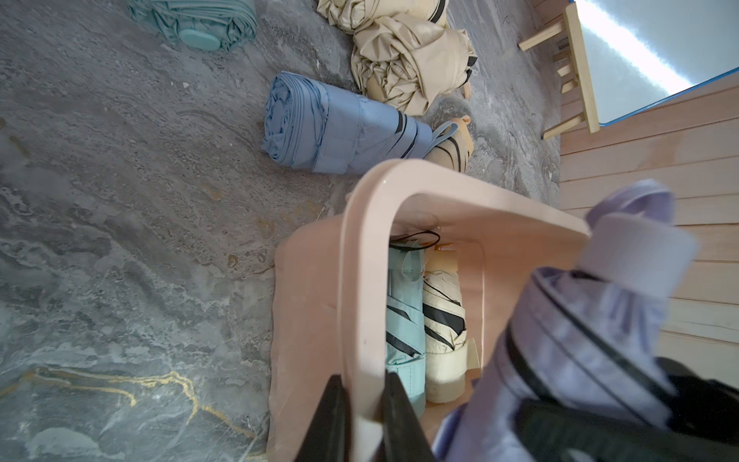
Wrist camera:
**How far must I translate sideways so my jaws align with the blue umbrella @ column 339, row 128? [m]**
It comes to 0.017 m to the left.

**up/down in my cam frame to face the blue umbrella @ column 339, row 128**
Looks like up.

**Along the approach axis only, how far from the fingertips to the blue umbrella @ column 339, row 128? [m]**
About 0.136 m.

